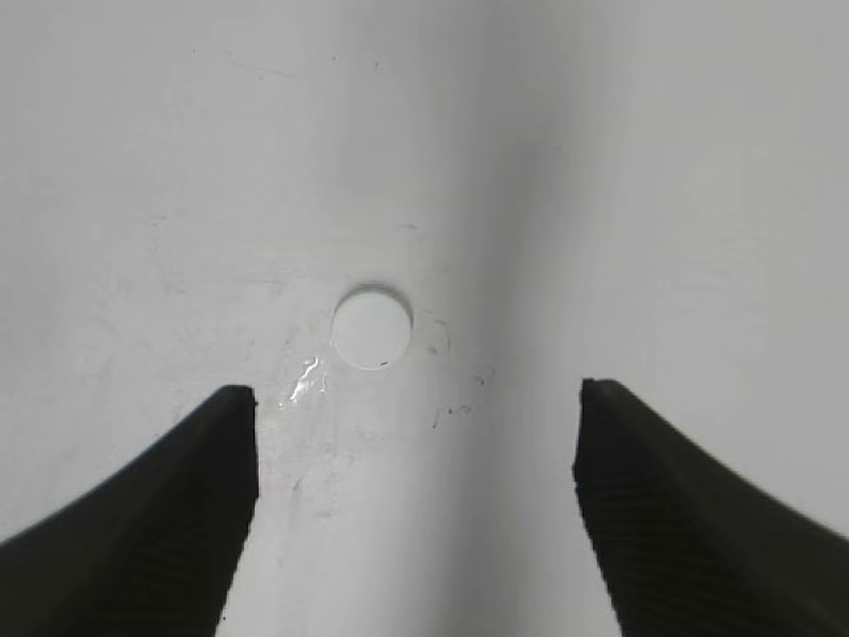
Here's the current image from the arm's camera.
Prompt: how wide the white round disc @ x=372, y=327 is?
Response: around 4 cm

